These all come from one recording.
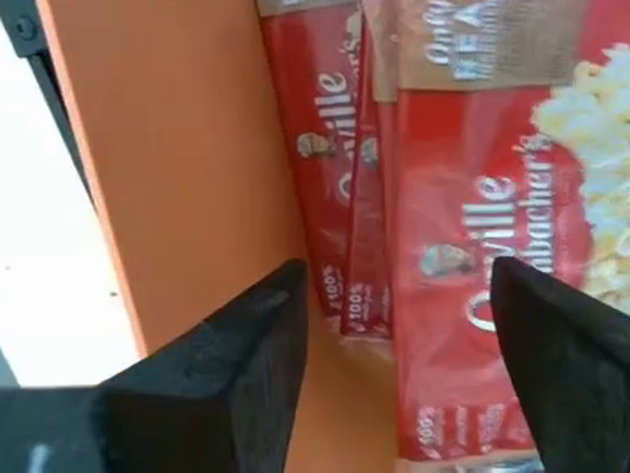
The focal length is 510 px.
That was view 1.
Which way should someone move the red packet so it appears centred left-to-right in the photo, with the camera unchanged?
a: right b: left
b
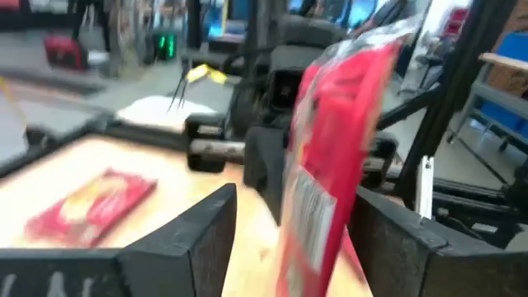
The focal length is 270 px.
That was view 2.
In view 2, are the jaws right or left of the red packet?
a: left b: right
b
